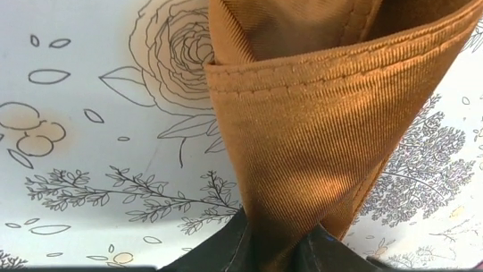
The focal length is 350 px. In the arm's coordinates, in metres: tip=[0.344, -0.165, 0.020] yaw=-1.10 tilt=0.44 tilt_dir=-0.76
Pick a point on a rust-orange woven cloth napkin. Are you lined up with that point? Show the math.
Rust-orange woven cloth napkin: at (287, 40)
Where the gripper would land: (271, 200)
Gap right in the picture ≈ 0.003 m
Gap up in the picture ≈ 0.072 m
Picture right, in the arm's axes = (cos(yaw), sin(yaw)) = (cos(-1.10), sin(-1.10)) = (0.454, -0.891)
Picture up, in the arm's axes = (-sin(yaw), cos(yaw)) = (0.891, 0.454)
Move = gap right × picture right + gap up × picture up = 0.003 × (0.454, -0.891) + 0.072 × (0.891, 0.454) = (0.066, 0.030) m
Goal = tip + move = (0.344, -0.165) + (0.066, 0.030) = (0.410, -0.135) m
Length of the move = √(0.066² + 0.030²) = 0.072 m
Lined up (within 0.02 m)? 0.072 ≥ 0.02, so no
